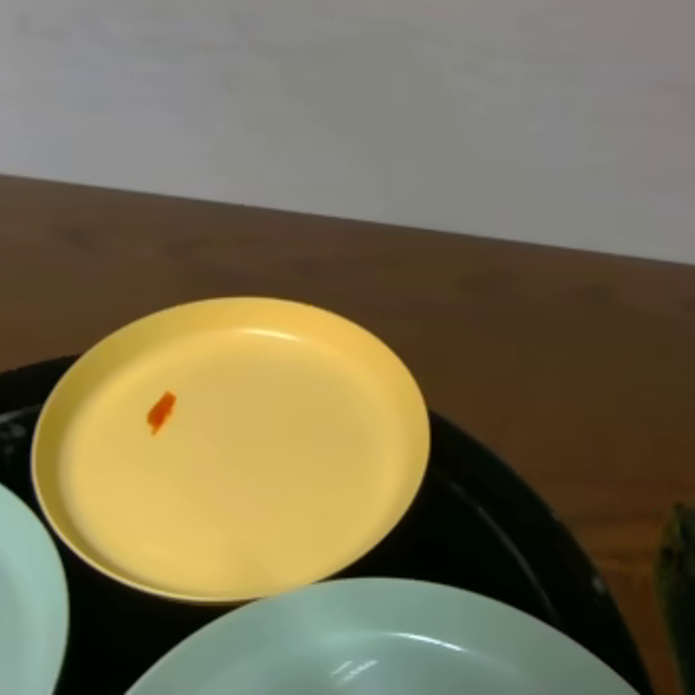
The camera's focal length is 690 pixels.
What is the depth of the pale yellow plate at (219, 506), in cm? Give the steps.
Real size ≈ 18.1 cm
Opposite edges: (32, 449), (428, 449)
Size in the image = 428 - 32 = 396 px
Distance = focal length * real size / size in the image = 690 * 18.1 / 396 = 31.5 cm
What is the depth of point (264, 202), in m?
0.630
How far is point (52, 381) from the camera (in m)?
0.374
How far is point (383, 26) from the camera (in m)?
0.538
